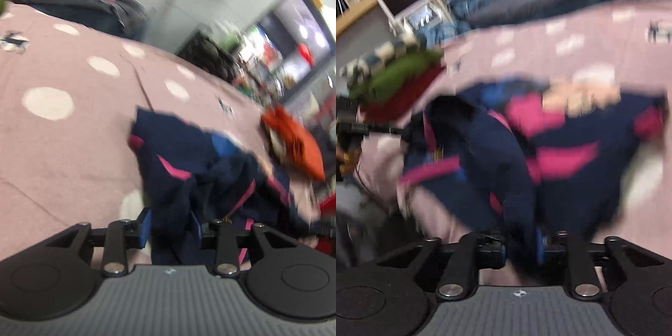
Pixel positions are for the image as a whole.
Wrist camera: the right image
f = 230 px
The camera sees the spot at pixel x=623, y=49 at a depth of 33.3 cm.
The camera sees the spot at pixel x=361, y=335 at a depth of 3.4 cm.
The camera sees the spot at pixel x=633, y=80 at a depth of 26.6 cm.
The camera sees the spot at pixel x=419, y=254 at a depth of 7.7 cm.
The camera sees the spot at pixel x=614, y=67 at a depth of 30.9 cm.
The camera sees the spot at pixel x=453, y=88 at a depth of 59.4 cm.
